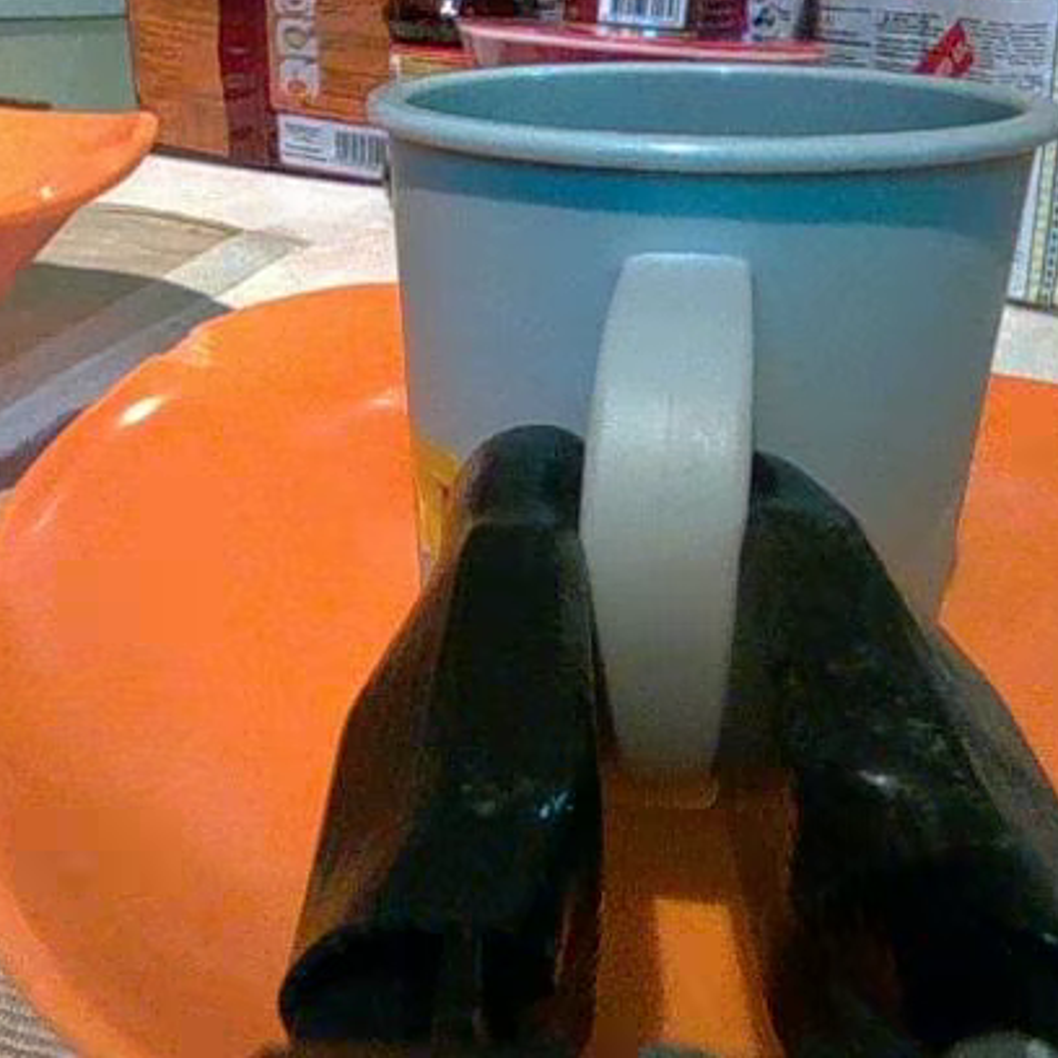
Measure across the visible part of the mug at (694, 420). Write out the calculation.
True span ≈ 7.0 cm
Edge pixels: (413, 420), (976, 420)
Span in the image = 976 - 413 = 563 px
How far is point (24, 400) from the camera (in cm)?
23.8
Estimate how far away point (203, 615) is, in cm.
15.3
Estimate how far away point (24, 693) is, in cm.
12.9
